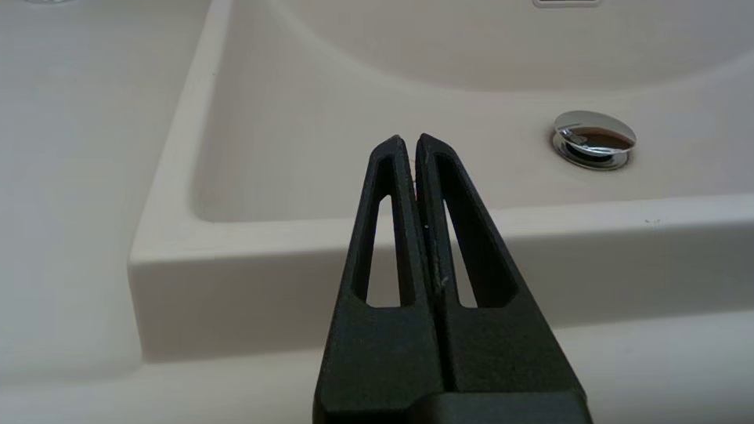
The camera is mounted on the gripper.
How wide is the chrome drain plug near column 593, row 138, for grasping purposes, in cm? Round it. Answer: approx. 6 cm
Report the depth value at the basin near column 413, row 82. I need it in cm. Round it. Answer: approx. 47 cm
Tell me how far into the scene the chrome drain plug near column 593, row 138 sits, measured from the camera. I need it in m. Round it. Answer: approx. 0.42 m
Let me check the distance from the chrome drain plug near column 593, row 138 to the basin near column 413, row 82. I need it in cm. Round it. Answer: approx. 16 cm
